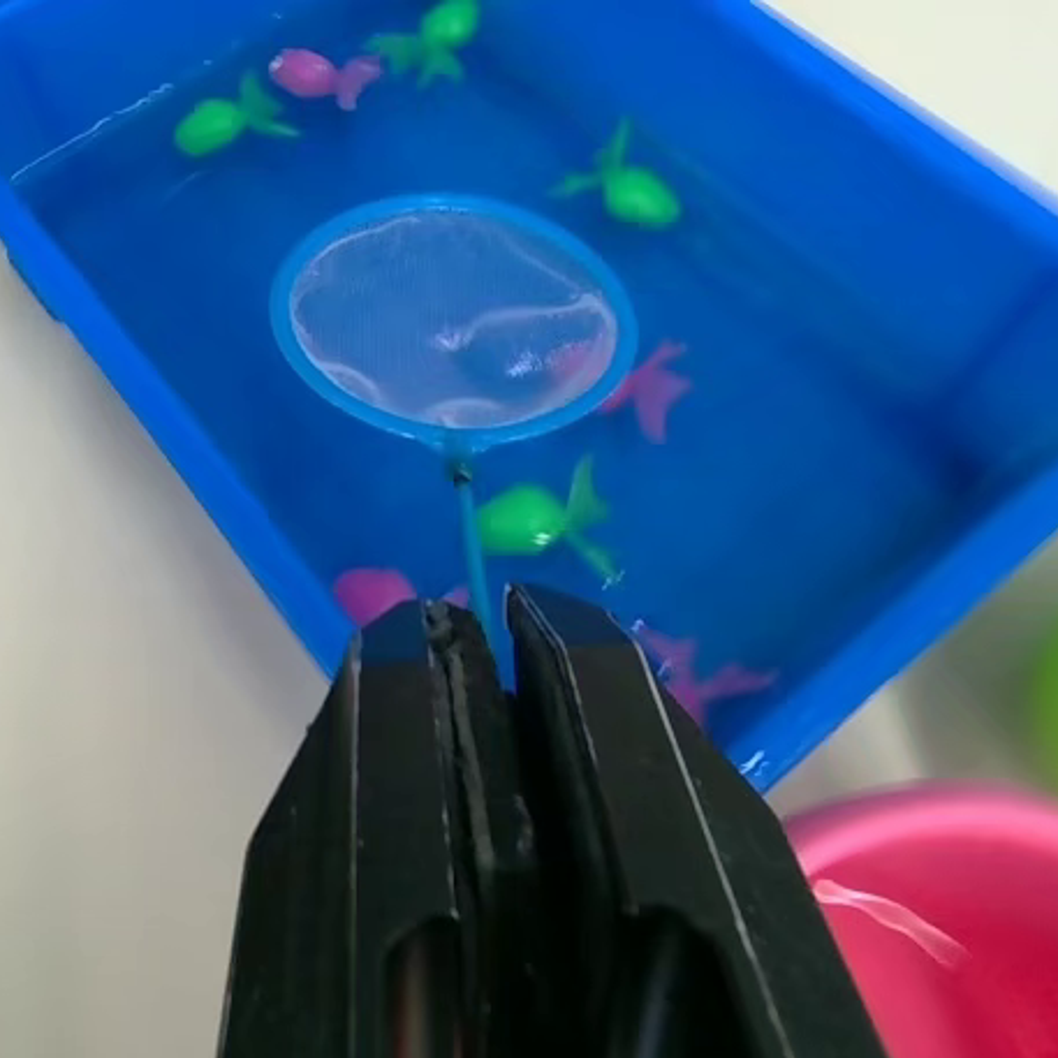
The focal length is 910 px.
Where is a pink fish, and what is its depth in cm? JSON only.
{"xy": [306, 75], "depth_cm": 30.4}
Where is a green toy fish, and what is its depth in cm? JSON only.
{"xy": [635, 195], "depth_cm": 27.4}
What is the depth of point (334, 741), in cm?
6.6
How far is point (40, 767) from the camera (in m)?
0.241
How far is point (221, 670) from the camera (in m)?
0.245
